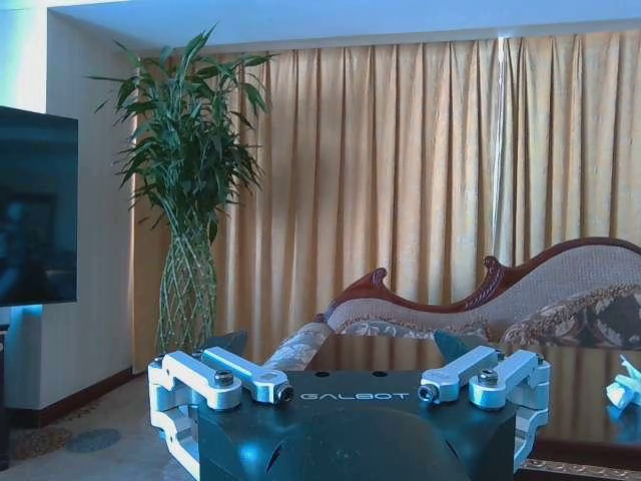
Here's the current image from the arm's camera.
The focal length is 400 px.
In camera coordinates, the spot at 141,329 has a depth of 2.87 meters.
The 3D distance between the spot at 506,95 and the spot at 141,329 comes to 2.96 meters.
The camera sees the dark screen located at 35,205 at a depth of 1.89 meters.
The distance between the lens and the spot at 350,36 is 2.46 meters.
In camera coordinates, the spot at 257,307 has a depth of 2.73 meters.
Seen from the camera, the spot at 383,197 lies at a depth of 2.61 meters.
From the dark screen located at 35,205 to the spot at 91,49 it is 1.14 meters.
Straight-line distance, the spot at 585,303 to the spot at 383,197: 1.30 meters.
